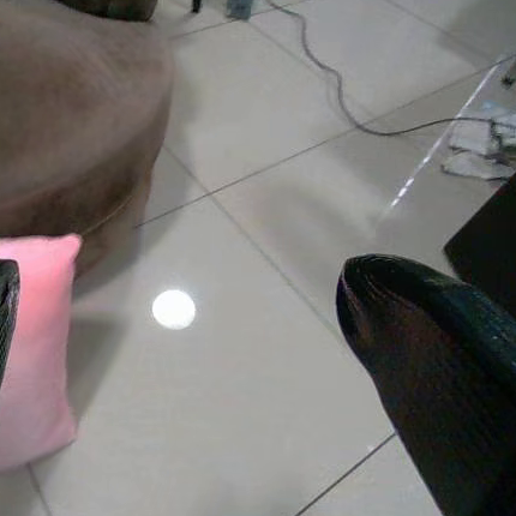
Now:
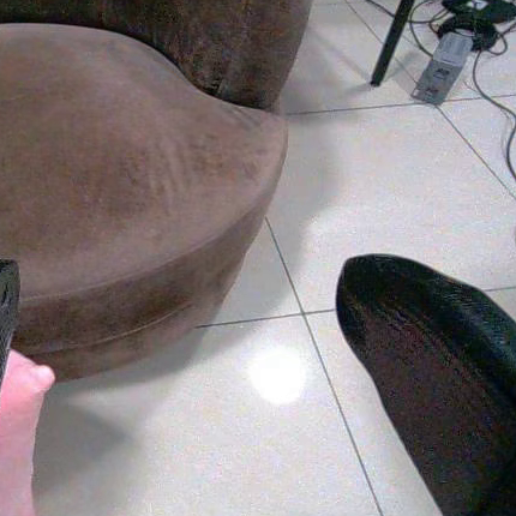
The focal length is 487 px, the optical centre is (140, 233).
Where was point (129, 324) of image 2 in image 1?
[100, 212]
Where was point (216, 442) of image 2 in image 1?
[183, 301]
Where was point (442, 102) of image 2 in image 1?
[249, 16]
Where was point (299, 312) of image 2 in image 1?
[206, 193]
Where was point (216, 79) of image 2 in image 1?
[105, 1]
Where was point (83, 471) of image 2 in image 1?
[88, 361]
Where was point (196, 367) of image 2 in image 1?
[145, 257]
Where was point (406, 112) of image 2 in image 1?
[226, 29]
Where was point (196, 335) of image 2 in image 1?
[135, 234]
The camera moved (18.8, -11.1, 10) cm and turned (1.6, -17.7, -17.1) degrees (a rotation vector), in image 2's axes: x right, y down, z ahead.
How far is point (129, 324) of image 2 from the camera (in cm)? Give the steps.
Match in image 1: (100, 212)
Lens distortion: small
Corrected for the turn = (100, 212) rotated by (-1.6, 17.7, 17.1) degrees = (256, 237)
Disparity in x = 256 − 129 = 127 px
Pixels from centre = 256 − 140 = 116 px
Depth = (focal length × move right − pixels from centre × move ahead) / disparity = (487 × 18.8 − 116 × 10) / 127 = (9155.6 − 1160) / 127 = 7995.6 / 127 = 63.0 cm
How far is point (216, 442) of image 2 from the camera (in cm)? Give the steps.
Match in image 1: (183, 301)
Lens distortion: small
Corrected for the turn = (183, 301) rotated by (-1.6, 17.7, 17.1) degrees = (316, 354)
Disparity in x = 316 − 216 = 100 px
Pixels from centre = 316 − 140 = 176 px
Depth = (focal length × move right − pixels from centre × move ahead) / disparity = (487 × 18.8 − 176 × 10) / 100 = (9155.6 − 1760) / 100 = 7395.6 / 100 = 74.0 cm
